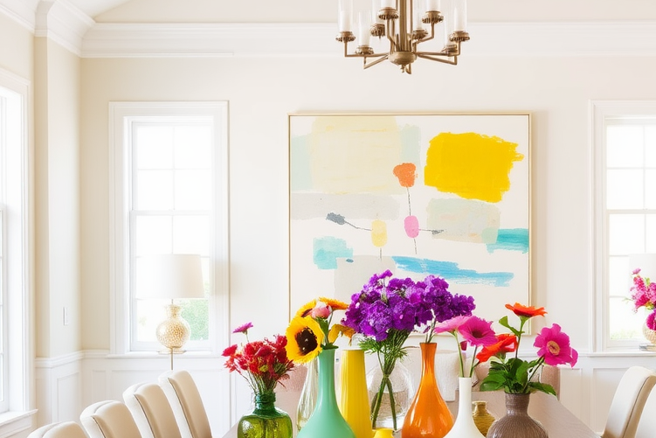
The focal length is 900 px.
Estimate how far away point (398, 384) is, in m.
2.605
